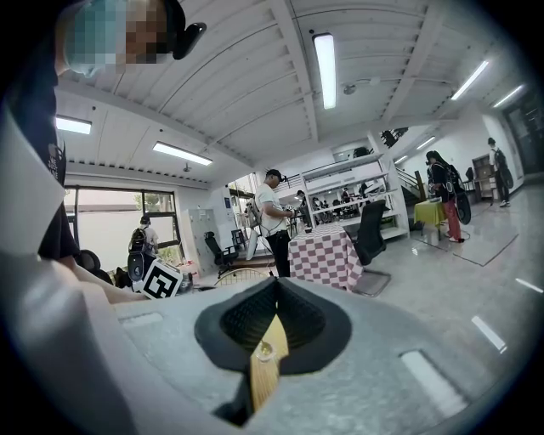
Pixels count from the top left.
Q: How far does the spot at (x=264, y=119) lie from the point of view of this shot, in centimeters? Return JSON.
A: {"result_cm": 218.2}
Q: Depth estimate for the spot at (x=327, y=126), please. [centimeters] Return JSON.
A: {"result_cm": 267.3}
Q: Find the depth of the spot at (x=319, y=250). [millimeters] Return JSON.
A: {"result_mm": 1270}
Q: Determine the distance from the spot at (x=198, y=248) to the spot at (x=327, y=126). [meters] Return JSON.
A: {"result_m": 4.658}
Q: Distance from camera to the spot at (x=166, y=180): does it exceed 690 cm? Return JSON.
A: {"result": false}
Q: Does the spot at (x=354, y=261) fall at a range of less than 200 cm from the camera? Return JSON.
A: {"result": true}
